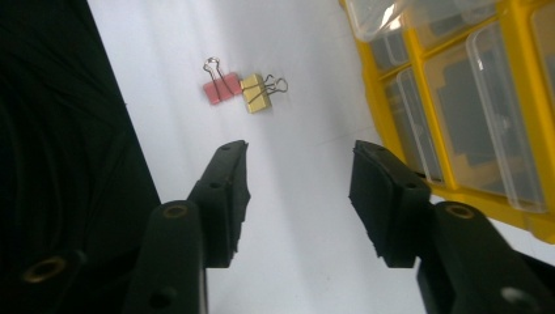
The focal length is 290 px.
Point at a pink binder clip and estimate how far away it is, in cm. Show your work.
Position in the image: (224, 88)
Edges: (209, 57), (227, 98)
Span in pixels = √((227 − 209)² + (98 − 57)²) = 45 px
Real span ≈ 5.7 cm
Depth = focal length × real span ÷ span in pixels = 290 × 5.7 ÷ 45 = 36.7 cm
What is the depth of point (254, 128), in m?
0.361
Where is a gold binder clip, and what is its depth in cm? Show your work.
Position in the image: (255, 87)
Edges: (244, 97), (284, 81)
Span in pixels = √((284 − 244)² + (97 − 81)²) = 43 px
Real span ≈ 5.5 cm
Depth = focal length × real span ÷ span in pixels = 290 × 5.5 ÷ 43 = 37.1 cm
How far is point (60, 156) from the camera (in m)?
0.389
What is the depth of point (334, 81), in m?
0.358
